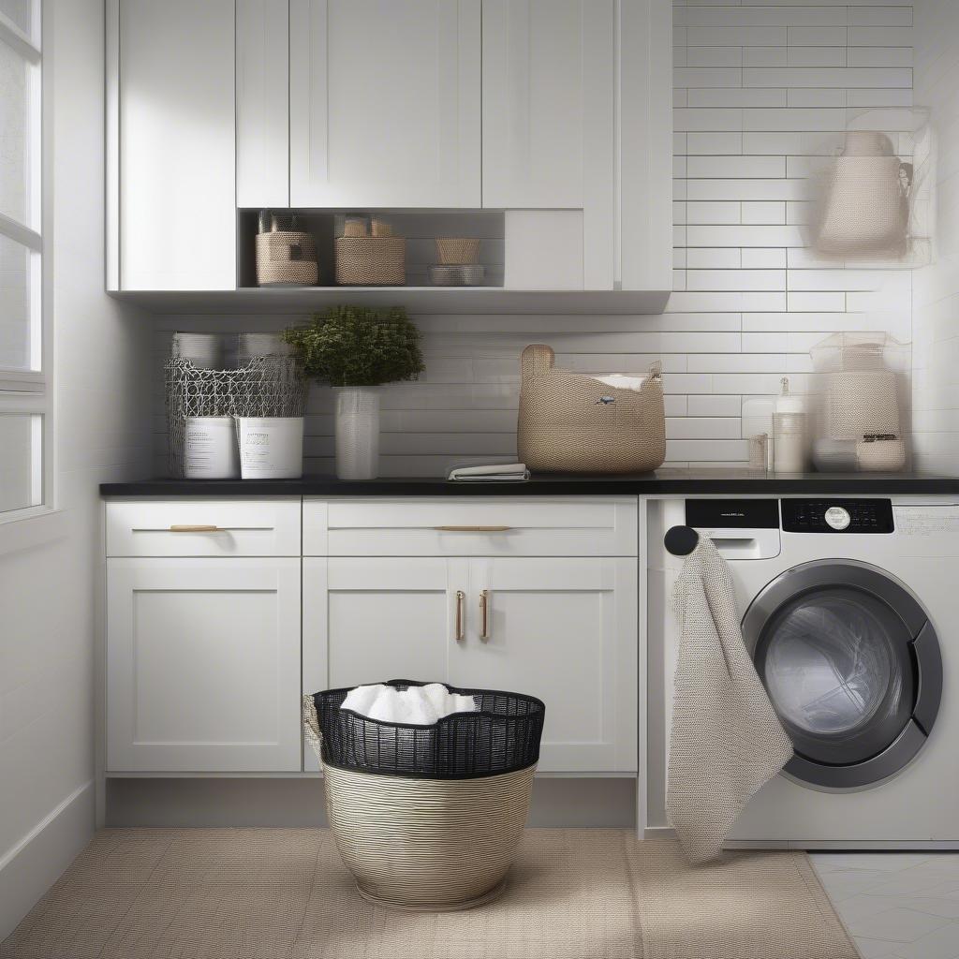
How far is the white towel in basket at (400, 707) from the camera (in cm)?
219.7
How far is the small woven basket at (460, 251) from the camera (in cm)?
272.3
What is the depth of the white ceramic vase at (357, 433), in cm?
276.0
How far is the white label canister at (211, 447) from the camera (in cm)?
272.1
